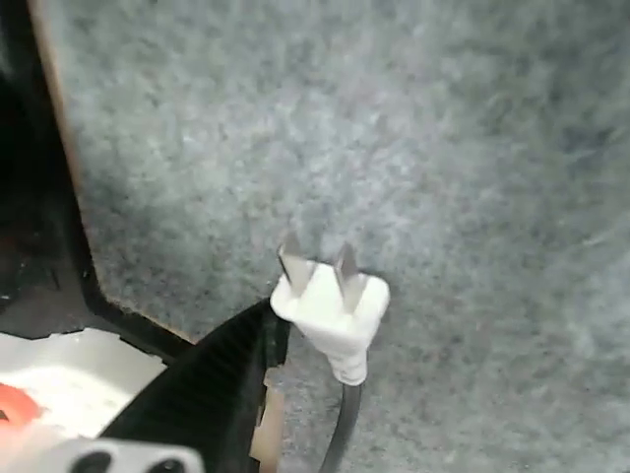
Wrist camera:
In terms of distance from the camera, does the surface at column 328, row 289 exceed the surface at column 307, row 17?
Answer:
Yes.
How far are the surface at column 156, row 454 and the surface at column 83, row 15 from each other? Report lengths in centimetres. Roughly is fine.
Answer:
8
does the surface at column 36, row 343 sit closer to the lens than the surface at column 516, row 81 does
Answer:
No.
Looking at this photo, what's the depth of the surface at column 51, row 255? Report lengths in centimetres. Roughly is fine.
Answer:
12
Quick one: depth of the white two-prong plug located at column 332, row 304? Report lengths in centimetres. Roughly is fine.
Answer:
10
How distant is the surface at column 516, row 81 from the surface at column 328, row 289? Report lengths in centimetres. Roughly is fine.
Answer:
5
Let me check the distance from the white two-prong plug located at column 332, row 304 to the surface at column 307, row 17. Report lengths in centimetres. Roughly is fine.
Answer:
6
